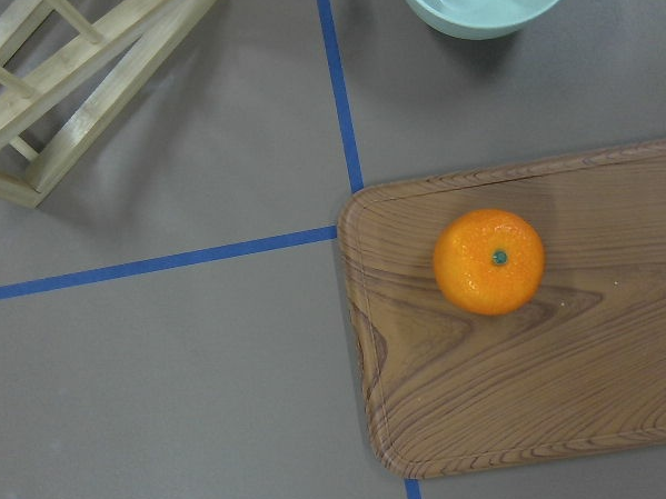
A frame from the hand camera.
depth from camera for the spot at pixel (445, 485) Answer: 14.9 in
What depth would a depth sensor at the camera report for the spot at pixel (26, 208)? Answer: 16.3 in
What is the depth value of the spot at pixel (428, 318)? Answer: 15.0 in
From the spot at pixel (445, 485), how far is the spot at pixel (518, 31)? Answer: 13.8 in
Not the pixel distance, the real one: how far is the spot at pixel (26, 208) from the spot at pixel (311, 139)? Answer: 9.3 in
